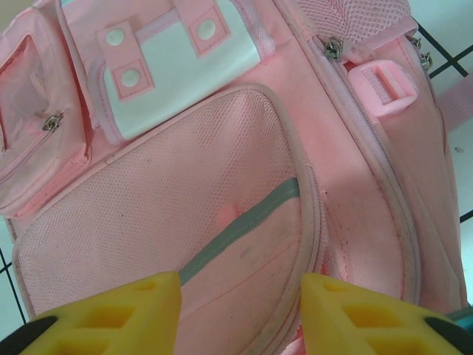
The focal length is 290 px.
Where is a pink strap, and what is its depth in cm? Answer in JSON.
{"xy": [455, 103], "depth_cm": 21.8}
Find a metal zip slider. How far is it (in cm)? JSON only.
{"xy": [52, 123], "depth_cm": 20.8}
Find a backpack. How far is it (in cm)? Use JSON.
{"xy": [244, 146], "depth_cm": 15.6}
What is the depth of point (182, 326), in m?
0.148
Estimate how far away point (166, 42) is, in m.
0.186
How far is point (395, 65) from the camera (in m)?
0.173
